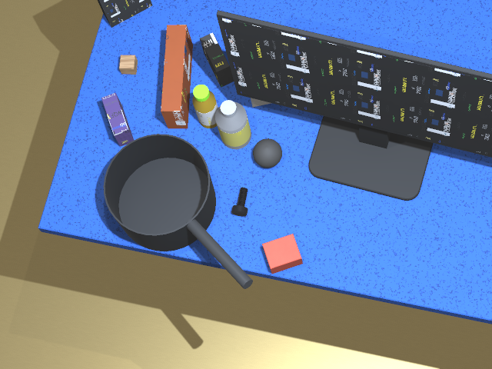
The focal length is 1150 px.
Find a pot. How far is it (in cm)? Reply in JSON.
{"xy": [165, 197], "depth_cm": 224.3}
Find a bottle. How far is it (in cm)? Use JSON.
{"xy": [204, 106], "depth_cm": 219.3}
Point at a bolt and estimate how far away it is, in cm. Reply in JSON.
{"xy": [241, 204], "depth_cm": 220.3}
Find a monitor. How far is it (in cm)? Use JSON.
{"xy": [363, 100], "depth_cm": 201.3}
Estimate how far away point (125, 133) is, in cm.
224.5
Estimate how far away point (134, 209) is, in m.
2.241
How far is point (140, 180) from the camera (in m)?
2.260
